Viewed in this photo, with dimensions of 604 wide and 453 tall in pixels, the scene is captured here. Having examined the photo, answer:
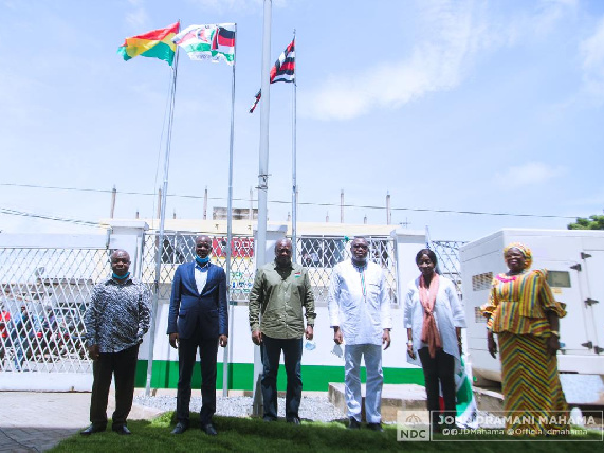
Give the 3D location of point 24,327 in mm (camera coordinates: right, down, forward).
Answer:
(-3956, 1443, 6227)

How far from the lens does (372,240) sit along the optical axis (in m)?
6.59

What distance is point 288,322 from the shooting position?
3.75 meters

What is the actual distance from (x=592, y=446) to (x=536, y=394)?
1.59 ft

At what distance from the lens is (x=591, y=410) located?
4.10 meters

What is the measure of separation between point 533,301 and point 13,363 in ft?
21.8

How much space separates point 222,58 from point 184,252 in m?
3.17

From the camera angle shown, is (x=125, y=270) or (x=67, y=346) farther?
(x=67, y=346)

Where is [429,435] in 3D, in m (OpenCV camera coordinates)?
(0.93, 1.51, 3.17)

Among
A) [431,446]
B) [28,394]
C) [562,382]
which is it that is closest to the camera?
[431,446]

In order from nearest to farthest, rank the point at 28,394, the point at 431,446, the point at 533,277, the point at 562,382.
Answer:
the point at 431,446
the point at 533,277
the point at 562,382
the point at 28,394

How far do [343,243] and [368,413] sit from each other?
3373 millimetres

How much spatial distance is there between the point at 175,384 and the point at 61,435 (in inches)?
92.7

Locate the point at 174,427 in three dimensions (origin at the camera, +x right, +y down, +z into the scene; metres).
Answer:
(-1.05, 1.65, 3.59)

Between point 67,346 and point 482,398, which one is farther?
point 67,346

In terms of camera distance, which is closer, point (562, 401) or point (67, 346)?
point (562, 401)

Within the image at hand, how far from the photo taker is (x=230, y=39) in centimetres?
708

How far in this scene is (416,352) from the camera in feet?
12.6

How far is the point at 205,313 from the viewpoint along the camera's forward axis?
142 inches

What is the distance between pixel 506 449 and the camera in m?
2.79

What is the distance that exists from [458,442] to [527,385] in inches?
33.0

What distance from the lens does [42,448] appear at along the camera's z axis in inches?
131

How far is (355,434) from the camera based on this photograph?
10.2 ft
